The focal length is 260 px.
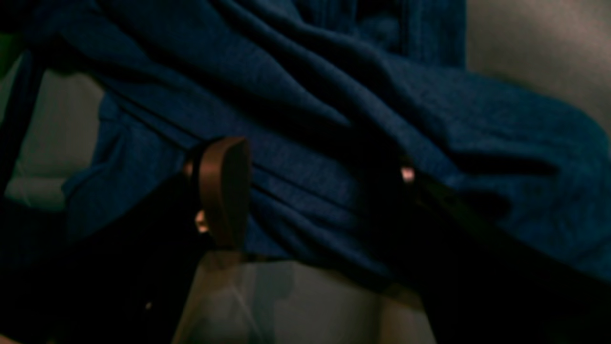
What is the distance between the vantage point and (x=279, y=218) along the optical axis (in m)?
0.127

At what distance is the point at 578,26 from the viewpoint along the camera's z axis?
9.4 centimetres

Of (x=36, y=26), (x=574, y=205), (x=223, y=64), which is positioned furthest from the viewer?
(x=36, y=26)

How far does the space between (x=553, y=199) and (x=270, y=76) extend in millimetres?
126

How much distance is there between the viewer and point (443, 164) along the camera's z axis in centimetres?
10.7

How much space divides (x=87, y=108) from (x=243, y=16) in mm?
149

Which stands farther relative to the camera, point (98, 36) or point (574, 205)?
point (98, 36)

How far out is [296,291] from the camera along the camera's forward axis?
127 millimetres

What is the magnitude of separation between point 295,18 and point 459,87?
0.082 metres

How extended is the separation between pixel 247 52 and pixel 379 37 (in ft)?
0.214

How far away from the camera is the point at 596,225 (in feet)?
0.298

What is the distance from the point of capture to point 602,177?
91 mm

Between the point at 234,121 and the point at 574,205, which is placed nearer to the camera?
the point at 574,205

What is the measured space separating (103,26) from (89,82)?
0.142 feet

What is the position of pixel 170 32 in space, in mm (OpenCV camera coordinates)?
(-79, -81, 151)

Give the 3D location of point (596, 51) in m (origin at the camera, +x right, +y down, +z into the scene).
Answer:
(0.105, -0.043, 0.092)

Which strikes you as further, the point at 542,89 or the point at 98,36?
the point at 98,36

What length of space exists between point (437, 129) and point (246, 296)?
12.3cm

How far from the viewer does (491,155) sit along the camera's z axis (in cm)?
10.0

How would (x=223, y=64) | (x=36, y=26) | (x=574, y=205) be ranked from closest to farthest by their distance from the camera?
1. (x=574, y=205)
2. (x=223, y=64)
3. (x=36, y=26)

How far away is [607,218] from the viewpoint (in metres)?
0.091

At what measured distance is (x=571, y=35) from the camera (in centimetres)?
9.5

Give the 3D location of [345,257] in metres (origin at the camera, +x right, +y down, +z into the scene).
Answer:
(0.017, 0.037, 0.114)
